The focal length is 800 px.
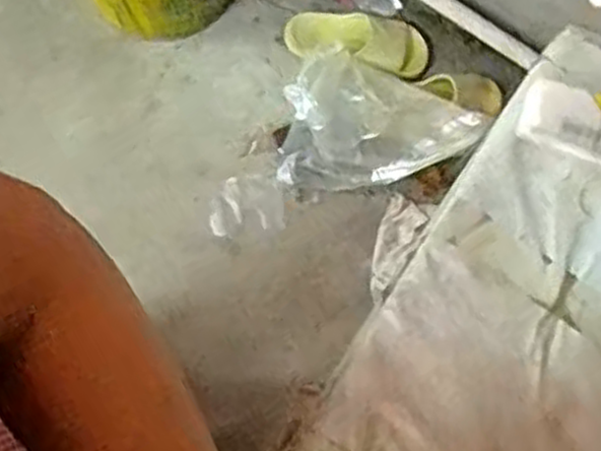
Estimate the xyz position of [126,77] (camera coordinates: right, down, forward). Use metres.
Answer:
(-0.288, -0.244, 1.300)

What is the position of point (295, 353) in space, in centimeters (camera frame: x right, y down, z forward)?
(-0.8, 19.3, 125.7)

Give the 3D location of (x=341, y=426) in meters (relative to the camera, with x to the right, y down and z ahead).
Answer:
(0.034, 0.170, 0.714)

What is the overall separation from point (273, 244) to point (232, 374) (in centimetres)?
20.6

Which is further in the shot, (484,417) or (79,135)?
(79,135)

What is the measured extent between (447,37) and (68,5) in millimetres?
628

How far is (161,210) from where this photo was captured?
49.92 inches

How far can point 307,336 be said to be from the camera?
125.7cm

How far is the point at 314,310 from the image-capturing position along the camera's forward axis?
1259 mm

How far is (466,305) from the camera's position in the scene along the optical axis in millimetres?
735

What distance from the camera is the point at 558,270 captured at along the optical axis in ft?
2.45

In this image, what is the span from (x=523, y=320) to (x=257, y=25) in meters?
0.75

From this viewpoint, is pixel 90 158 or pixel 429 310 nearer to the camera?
pixel 429 310

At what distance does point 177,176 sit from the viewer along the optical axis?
1280 mm

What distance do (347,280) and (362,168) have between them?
0.577ft

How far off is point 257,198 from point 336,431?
621 mm

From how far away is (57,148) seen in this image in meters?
1.27

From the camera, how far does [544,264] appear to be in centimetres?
74.5

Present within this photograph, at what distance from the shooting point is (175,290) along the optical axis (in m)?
1.24

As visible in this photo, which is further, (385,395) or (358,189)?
(358,189)

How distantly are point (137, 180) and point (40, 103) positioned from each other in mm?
208
